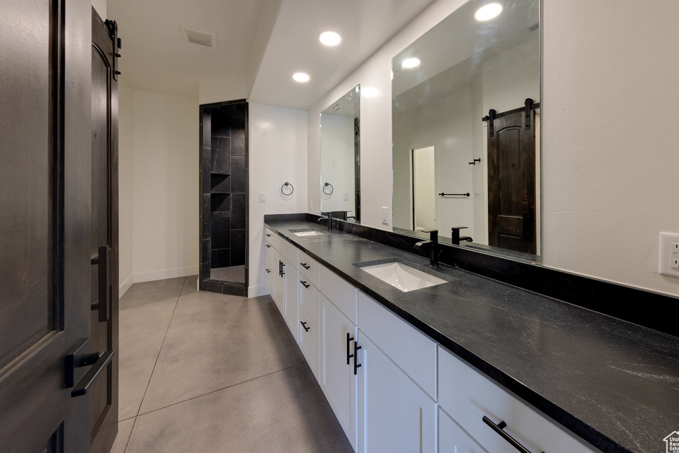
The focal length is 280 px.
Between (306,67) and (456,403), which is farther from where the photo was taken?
(306,67)

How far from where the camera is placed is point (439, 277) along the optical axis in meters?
1.28

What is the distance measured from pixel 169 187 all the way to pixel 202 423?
3.54 m

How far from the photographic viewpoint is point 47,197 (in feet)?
1.64

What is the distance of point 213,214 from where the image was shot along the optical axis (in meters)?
4.27

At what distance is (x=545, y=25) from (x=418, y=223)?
105 centimetres

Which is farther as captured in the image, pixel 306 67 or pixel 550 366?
pixel 306 67

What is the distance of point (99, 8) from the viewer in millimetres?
1292

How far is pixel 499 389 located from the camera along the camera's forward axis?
60 cm

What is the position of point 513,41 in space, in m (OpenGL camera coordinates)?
(0.71, 0.76, -1.15)

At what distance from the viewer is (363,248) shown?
1.93 metres

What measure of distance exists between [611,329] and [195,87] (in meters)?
4.59

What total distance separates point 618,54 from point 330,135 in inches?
91.7

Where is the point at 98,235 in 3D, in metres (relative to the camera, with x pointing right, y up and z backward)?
(-1.00, -0.04, -1.18)

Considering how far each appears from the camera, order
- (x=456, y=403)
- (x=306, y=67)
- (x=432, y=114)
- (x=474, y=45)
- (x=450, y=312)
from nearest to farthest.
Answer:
(x=456, y=403), (x=450, y=312), (x=474, y=45), (x=432, y=114), (x=306, y=67)

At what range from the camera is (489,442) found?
61 centimetres

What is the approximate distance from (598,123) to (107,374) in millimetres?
2179

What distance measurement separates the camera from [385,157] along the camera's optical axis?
2.01 metres

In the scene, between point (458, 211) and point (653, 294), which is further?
point (458, 211)

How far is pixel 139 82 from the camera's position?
11.9 ft

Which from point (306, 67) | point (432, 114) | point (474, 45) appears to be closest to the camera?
point (474, 45)

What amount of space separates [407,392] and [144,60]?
13.0 feet

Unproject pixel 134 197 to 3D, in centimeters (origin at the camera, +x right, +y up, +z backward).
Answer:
(-284, 41, -393)
